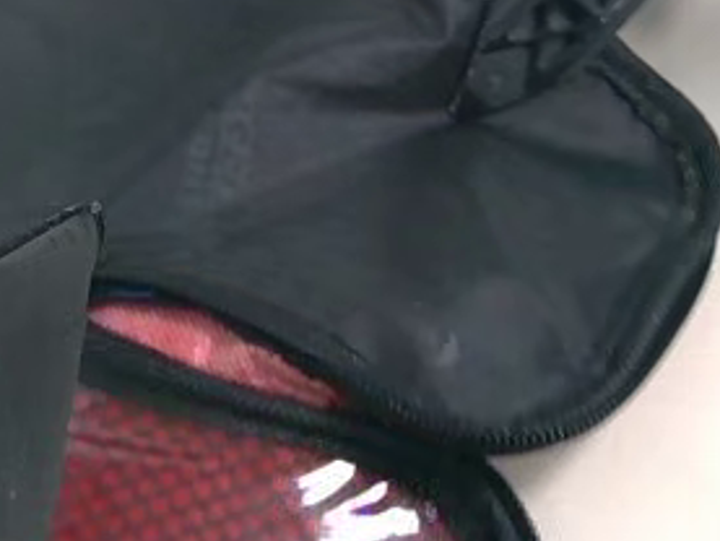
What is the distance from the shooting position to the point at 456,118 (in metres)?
0.252

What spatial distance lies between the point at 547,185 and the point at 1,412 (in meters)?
0.187

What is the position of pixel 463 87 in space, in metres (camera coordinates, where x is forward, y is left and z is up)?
(0.247, -0.025, 0.044)

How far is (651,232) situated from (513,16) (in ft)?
0.198

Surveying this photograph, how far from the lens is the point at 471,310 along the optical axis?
8.91 inches

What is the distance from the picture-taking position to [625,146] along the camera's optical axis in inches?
9.96

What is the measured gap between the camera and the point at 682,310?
0.232 metres

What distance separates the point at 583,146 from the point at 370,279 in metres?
0.067

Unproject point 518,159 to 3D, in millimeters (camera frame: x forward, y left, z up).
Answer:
(250, -39, 27)

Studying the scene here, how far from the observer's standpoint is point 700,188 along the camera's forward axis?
0.819ft

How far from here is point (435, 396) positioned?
21.2 centimetres

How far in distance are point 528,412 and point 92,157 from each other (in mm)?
117

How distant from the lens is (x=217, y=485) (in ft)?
0.657

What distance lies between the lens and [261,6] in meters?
0.270

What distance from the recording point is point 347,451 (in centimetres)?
20.5

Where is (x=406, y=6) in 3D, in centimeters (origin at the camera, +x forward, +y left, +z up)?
(27.3, -1.3, 7.1)

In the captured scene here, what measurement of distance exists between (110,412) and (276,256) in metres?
0.051
